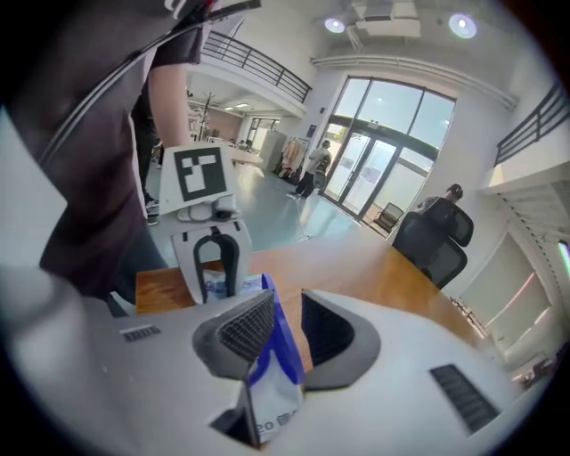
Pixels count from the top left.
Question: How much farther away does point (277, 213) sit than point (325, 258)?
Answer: Estimated 232.2 cm.

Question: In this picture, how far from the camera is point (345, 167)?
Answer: Roughly 394.0 cm.

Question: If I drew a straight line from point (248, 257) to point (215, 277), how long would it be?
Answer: Roughly 6.6 cm in a straight line.

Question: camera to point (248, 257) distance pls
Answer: Estimated at 19.2 cm.

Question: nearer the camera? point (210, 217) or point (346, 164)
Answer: Closer: point (210, 217)

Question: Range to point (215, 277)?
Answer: Depth: 19.1 cm.

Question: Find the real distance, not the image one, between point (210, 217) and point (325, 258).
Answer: Estimated: 31.0 cm.

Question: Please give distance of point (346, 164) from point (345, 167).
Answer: I'd say 12.8 cm.

